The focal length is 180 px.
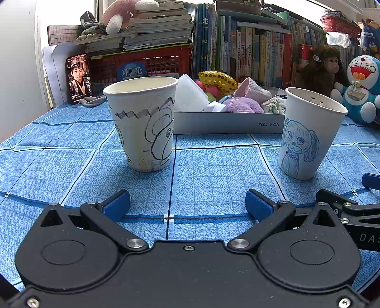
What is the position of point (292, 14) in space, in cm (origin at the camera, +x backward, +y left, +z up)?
(-44.9, -40.6, 52.6)

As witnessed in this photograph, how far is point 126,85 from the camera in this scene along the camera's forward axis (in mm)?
186

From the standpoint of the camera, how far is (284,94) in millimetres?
413

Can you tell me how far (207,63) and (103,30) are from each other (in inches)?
15.04

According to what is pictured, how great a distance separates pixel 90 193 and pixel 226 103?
25.0 centimetres

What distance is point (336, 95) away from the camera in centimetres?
40.0

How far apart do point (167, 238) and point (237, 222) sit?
5.7 cm

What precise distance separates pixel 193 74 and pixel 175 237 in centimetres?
52.3

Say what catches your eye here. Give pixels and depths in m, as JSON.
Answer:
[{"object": "white box", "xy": [225, 123], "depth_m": 0.249}]

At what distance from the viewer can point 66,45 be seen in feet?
1.298

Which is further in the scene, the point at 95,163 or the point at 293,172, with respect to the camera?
the point at 95,163

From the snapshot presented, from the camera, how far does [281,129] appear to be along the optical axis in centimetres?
25.9

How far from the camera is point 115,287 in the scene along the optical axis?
38 millimetres

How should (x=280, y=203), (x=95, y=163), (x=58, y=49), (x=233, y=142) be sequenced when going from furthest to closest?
(x=58, y=49)
(x=233, y=142)
(x=95, y=163)
(x=280, y=203)

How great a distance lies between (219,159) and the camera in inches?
8.14

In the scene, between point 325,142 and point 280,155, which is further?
point 280,155

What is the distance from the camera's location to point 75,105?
42.1 centimetres

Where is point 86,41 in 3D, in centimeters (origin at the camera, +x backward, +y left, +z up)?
(-40.9, 31.9, 33.7)
